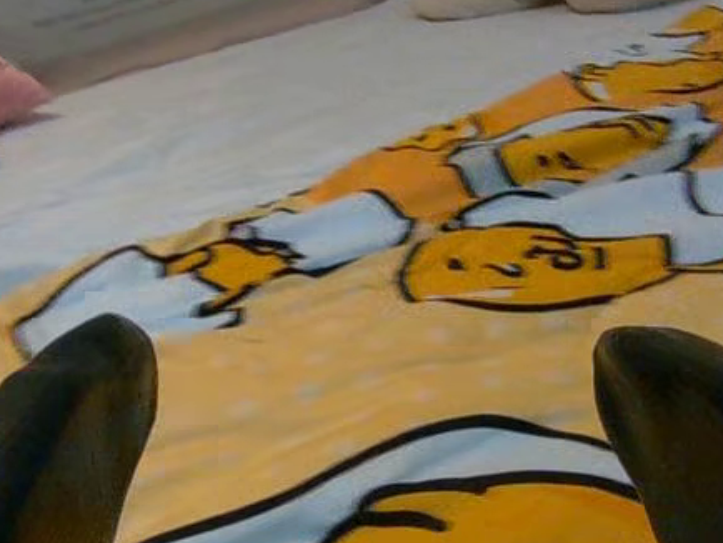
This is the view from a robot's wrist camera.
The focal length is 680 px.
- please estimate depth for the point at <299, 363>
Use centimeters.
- about 29.9 centimeters
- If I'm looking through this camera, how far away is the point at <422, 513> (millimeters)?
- about 217 millimeters
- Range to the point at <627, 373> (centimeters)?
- about 9.7 centimeters
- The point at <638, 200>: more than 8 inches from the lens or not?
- yes
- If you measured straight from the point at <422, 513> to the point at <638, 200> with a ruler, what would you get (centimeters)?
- about 26.9 centimeters
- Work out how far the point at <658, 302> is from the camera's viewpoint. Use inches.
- about 12.3 inches
